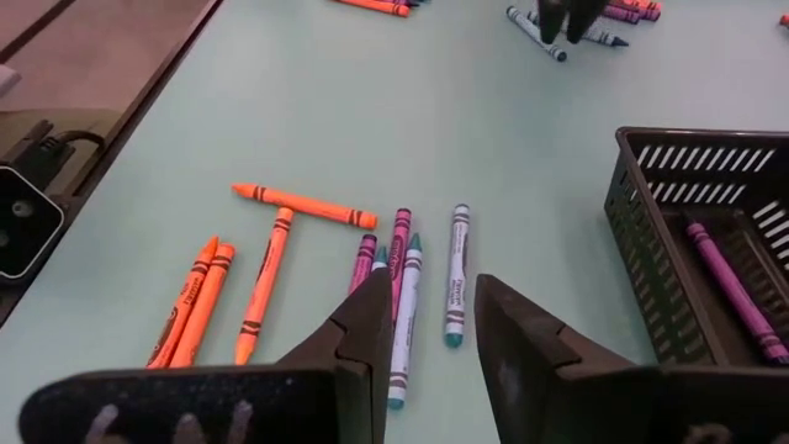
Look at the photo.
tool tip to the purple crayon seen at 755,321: 188 mm
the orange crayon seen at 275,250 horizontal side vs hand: left
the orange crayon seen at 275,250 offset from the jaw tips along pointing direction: 97 mm
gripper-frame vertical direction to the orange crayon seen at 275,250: down
